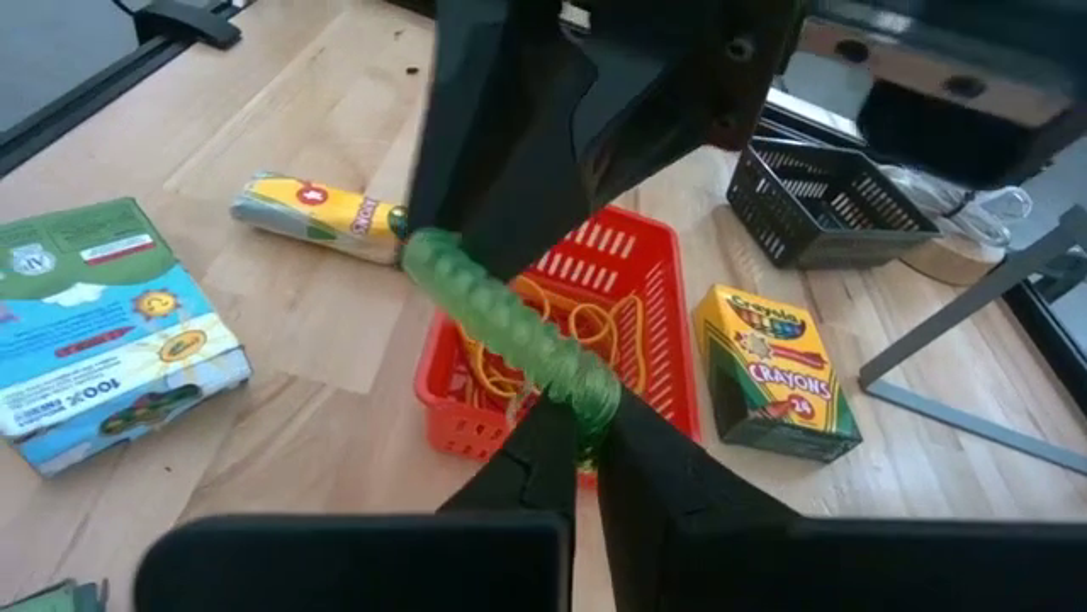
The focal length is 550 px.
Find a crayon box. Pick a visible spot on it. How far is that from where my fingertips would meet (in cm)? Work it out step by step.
Where the fingertips would meet: pixel (589, 404), depth ≈ 10.9 cm
Crayon box: pixel (782, 374), depth ≈ 30.9 cm
Forward = object depth - fingertip depth = 30.9 - 10.9 = 20.0 cm
Right of the fingertips ≈ 12.8 cm
Down from the fingertips ≈ 1.8 cm
Straight-line distance = √(forward² + right² + down²) = √(20.0² + 12.8² + 1.8²) = 23.8 cm
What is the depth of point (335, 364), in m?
0.253
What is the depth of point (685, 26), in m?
0.095
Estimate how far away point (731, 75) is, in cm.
10.9
